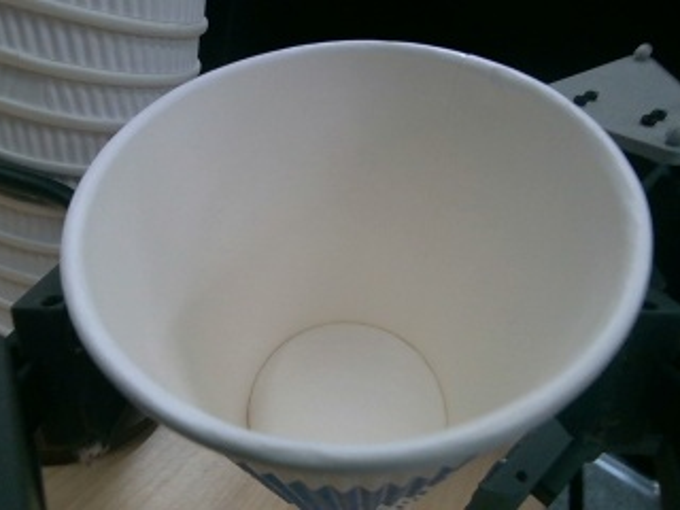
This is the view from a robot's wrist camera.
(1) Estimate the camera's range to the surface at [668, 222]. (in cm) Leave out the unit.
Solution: 15.6
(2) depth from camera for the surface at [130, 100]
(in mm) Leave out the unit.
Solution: 133
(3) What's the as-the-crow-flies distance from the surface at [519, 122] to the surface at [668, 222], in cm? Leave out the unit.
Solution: 10.0
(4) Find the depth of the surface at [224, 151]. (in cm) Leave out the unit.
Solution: 9.1
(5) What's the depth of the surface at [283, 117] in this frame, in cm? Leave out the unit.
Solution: 9.4
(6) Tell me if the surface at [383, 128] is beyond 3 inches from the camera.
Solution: yes
